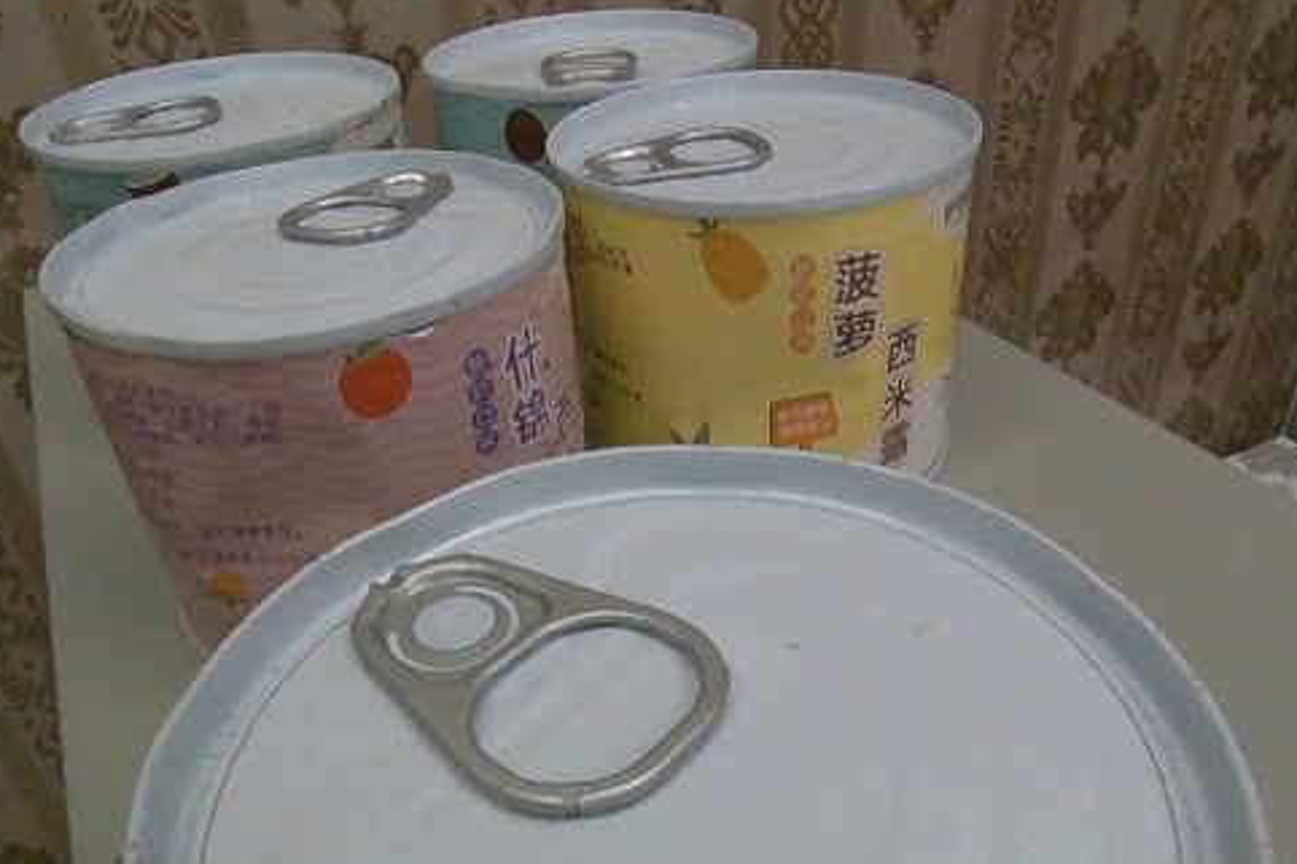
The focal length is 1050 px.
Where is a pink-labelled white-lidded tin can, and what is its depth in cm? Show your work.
Location: (348, 440)
Endpoints: (114, 449), (558, 256)
Size in pixels = √((558 − 114)² + (449 − 256)²) = 484 px
Physical size ≈ 6.8 cm
Distance = focal length × physical size / size in pixels = 1050 × 6.8 / 484 = 14.8 cm
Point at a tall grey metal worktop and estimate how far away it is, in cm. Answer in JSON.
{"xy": [1209, 604], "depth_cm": 17.1}
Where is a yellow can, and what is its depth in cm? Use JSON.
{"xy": [765, 281], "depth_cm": 16.2}
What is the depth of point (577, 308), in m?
0.184
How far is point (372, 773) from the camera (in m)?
0.080
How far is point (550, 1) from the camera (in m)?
0.437
